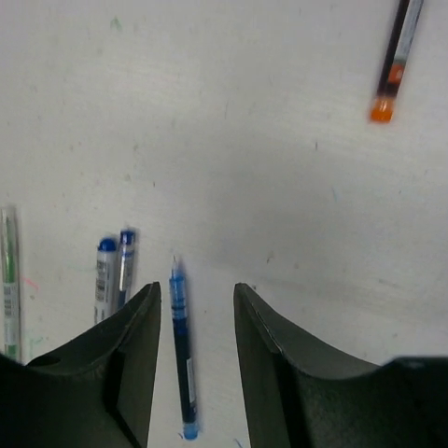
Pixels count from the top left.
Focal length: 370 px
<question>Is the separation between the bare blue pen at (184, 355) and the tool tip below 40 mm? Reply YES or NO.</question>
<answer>NO</answer>
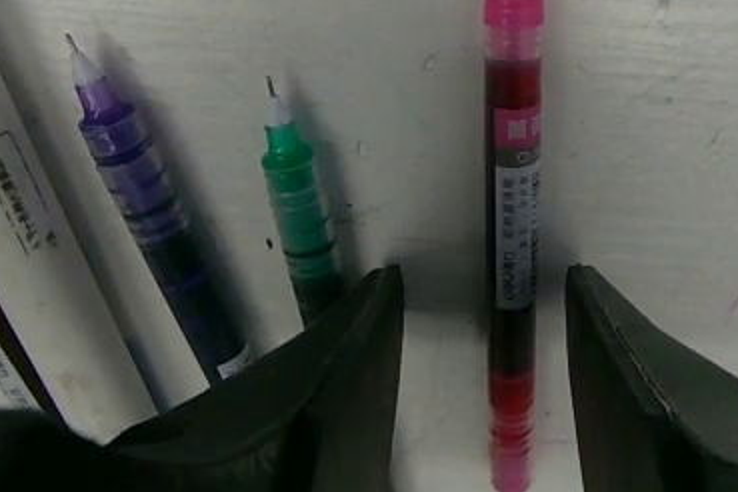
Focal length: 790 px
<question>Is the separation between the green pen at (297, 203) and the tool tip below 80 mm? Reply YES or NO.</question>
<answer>YES</answer>
